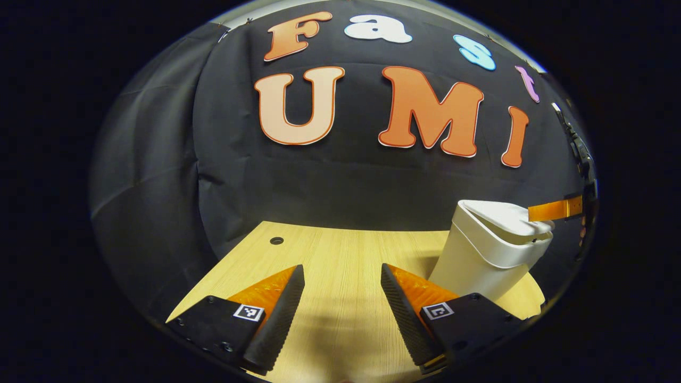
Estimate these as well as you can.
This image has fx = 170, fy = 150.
* **camera range to the point at x=331, y=173:** 60.6 cm
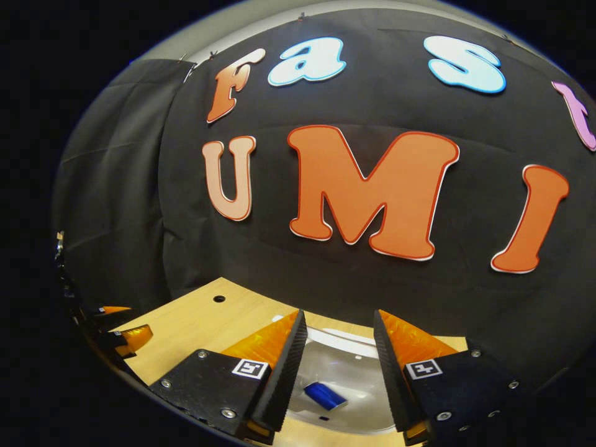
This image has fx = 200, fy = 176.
* **camera range to the point at x=457, y=142:** 24.0 cm
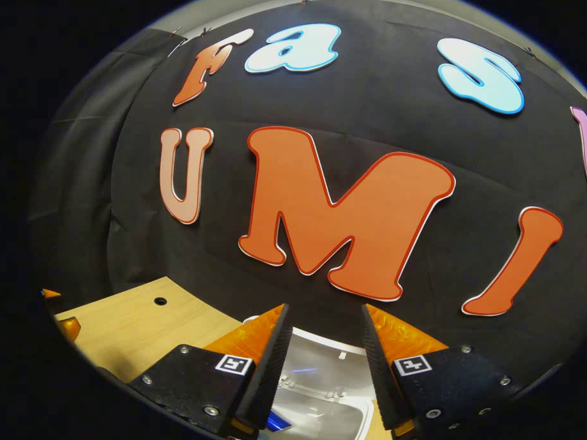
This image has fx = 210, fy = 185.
* **camera range to the point at x=390, y=91:** 23.1 cm
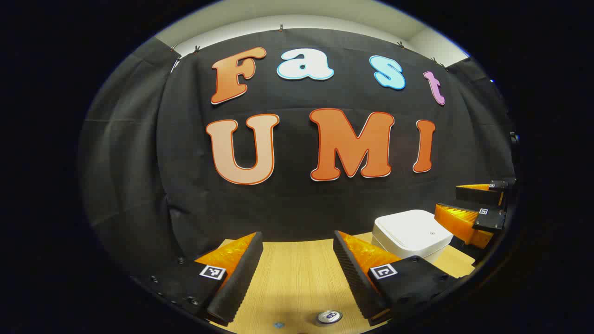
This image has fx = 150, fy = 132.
* **camera range to the point at x=330, y=73:** 56.4 cm
